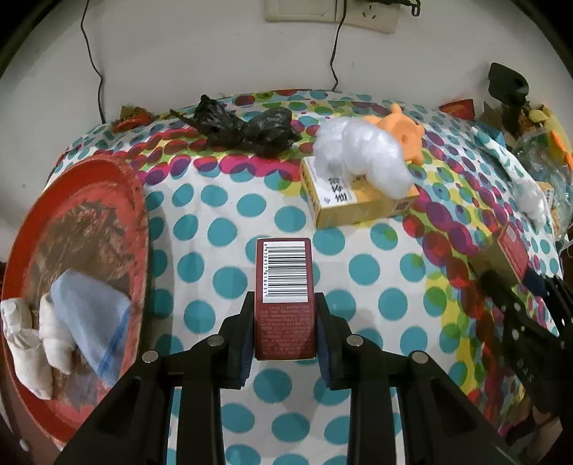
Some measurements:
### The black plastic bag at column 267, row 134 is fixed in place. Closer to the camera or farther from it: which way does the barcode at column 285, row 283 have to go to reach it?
farther

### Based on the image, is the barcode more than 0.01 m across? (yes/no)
yes

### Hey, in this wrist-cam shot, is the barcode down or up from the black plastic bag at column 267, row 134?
down

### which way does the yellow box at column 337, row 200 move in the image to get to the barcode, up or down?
down

